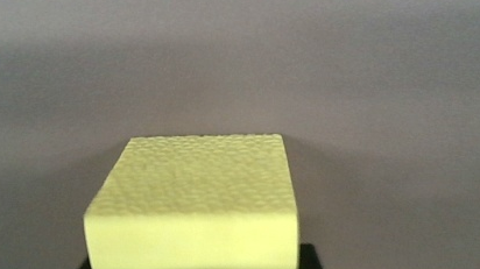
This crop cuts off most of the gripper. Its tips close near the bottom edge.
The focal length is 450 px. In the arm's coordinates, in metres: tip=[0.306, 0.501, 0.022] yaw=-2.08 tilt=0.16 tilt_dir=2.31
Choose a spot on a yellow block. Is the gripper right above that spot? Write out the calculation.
Yellow block: at (195, 247)
Where the gripper would land: (205, 261)
Error right in the picture ≈ 0.001 m
Error up in the picture ≈ 0.029 m
Picture right, in the arm's axes = (cos(yaw), sin(yaw)) = (cos(-2.08), sin(-2.08)) = (-0.487, -0.873)
Picture up, in the arm's axes = (-sin(yaw), cos(yaw)) = (0.873, -0.487)
Move = error right × picture right + error up × picture up = 0.001 × (-0.487, -0.873) + 0.029 × (0.873, -0.487) = (0.025, -0.015) m
New position = tip + move = (0.306, 0.501) + (0.025, -0.015) = (0.331, 0.486) m
Length of the move = √(0.025² + (-0.015)²) = 0.029 m
Lined up (within 0.02 m)? 0.029 ≥ 0.02, so no
